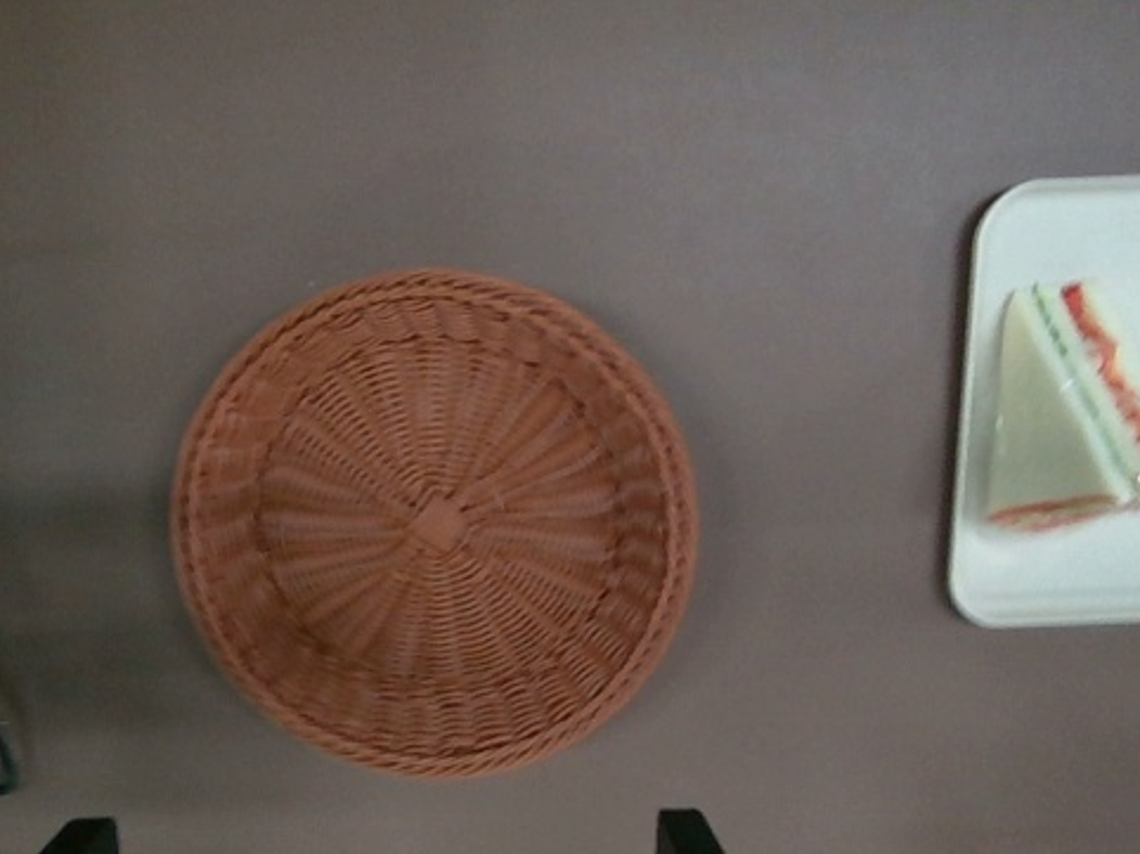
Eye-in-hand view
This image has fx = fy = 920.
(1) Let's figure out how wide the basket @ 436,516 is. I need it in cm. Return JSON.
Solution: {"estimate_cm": 29.0}
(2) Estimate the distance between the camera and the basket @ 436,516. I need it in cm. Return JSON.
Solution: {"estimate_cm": 55.3}
